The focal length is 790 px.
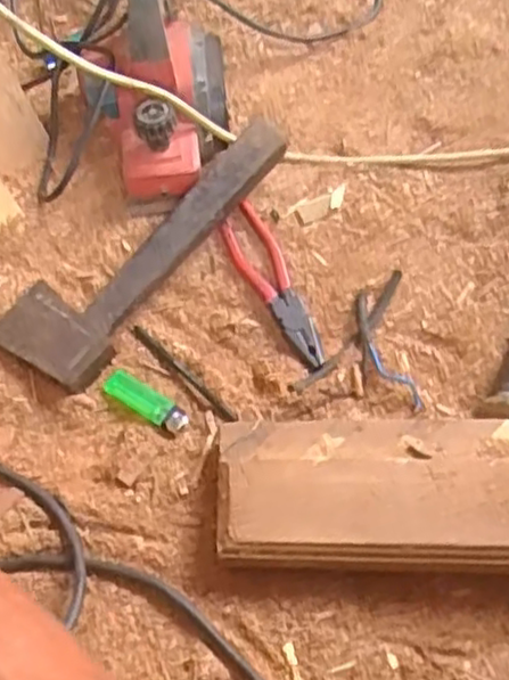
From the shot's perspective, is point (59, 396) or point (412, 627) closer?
point (412, 627)

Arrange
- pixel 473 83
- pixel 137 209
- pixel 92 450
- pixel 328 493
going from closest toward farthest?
pixel 328 493, pixel 92 450, pixel 137 209, pixel 473 83

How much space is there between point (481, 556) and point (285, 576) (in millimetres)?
151

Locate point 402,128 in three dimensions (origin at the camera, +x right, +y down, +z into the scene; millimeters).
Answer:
(160, -231, 869)

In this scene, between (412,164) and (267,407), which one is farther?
(412,164)

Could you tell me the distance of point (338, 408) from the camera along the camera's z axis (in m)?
0.712

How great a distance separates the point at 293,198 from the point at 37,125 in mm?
282

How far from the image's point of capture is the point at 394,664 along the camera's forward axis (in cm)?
62.6

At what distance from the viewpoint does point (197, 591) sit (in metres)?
0.645

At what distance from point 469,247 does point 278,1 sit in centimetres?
40.6

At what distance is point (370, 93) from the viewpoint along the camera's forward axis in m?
0.893

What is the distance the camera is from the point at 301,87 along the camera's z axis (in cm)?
90.1

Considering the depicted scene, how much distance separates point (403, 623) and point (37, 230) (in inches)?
19.63

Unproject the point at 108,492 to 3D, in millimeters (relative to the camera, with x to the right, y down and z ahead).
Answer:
(-127, 132, 680)

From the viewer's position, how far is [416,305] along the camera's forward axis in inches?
29.97

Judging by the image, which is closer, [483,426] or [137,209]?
[483,426]

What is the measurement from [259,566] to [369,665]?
4.32 inches

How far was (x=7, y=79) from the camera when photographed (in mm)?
775

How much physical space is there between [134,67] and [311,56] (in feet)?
0.803

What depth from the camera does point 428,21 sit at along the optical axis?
3.077 ft

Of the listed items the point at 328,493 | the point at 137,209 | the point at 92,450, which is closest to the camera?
the point at 328,493

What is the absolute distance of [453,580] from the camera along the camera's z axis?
64.1 cm

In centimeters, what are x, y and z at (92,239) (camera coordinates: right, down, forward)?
(-16.6, -10.3, 79.7)
